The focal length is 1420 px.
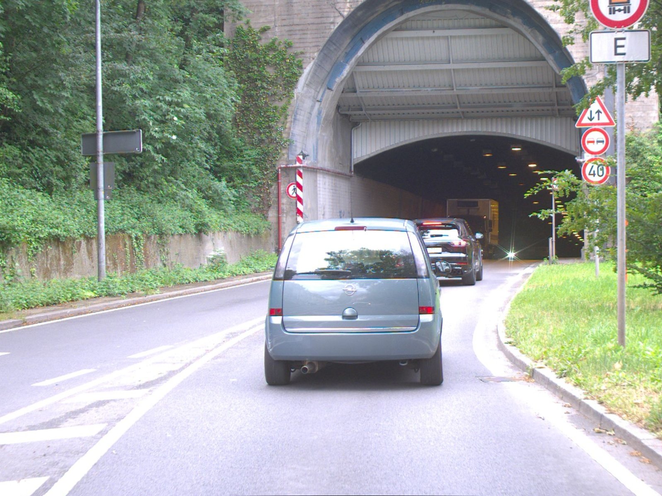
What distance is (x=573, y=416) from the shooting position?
11318 millimetres

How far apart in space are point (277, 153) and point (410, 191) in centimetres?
2297

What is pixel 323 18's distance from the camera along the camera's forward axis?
5131cm

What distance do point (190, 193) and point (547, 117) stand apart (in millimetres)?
21337

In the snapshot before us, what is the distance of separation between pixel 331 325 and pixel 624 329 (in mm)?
4778

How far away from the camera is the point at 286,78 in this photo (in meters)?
51.7

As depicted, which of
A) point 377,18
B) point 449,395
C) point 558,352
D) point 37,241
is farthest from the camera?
point 377,18

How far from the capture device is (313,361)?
1238 centimetres

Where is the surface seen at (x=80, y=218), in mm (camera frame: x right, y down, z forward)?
(-5479, -652, 31001)

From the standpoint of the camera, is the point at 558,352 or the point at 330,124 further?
the point at 330,124

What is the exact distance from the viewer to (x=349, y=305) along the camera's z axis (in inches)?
488

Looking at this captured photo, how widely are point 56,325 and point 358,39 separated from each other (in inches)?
1287

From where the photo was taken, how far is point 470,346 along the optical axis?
17922mm

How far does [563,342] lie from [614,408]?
460 centimetres

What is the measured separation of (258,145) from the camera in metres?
51.8

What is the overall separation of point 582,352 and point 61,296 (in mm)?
13952

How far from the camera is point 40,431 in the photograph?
1078 centimetres

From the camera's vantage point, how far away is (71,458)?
953cm

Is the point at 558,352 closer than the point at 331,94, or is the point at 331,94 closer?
the point at 558,352

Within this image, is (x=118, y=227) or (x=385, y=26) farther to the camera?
(x=385, y=26)

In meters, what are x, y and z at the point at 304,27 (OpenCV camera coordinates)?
(-0.96, -7.98, 51.51)

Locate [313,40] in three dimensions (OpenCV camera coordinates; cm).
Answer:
(-64, -749, 5143)

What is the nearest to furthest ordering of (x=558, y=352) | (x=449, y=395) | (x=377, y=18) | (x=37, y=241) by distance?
(x=449, y=395), (x=558, y=352), (x=37, y=241), (x=377, y=18)
